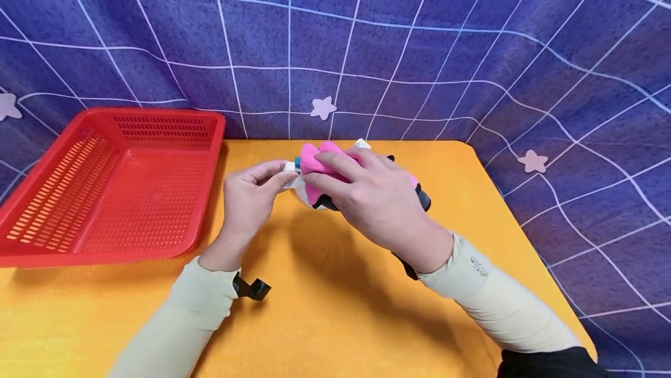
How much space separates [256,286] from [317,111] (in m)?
0.428

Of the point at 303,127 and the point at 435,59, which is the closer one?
the point at 435,59

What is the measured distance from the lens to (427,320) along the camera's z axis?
0.432 meters

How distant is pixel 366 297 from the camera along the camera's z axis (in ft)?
1.466

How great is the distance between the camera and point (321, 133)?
0.649m

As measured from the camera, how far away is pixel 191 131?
0.558m

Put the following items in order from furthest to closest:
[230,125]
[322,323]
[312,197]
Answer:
[230,125], [322,323], [312,197]

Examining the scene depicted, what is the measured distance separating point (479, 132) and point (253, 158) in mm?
604

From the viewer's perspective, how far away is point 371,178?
0.244 metres

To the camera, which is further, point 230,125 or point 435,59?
point 230,125

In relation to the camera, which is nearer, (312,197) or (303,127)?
(312,197)

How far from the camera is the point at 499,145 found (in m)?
0.654

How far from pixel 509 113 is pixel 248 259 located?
0.675 m

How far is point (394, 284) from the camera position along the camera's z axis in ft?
1.499

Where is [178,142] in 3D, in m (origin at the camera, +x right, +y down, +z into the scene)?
(-0.375, -0.117, 0.572)

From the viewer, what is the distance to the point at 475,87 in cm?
60.4

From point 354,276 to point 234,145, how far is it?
0.446 meters

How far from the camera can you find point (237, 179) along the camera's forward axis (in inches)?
12.81

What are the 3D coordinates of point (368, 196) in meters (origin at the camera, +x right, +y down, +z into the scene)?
(0.026, 0.008, 0.239)

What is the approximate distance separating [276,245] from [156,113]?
39.9 cm

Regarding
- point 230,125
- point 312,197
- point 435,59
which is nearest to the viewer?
point 312,197

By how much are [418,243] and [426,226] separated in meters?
0.021

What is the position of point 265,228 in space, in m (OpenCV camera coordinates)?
(-0.153, 0.088, 0.496)
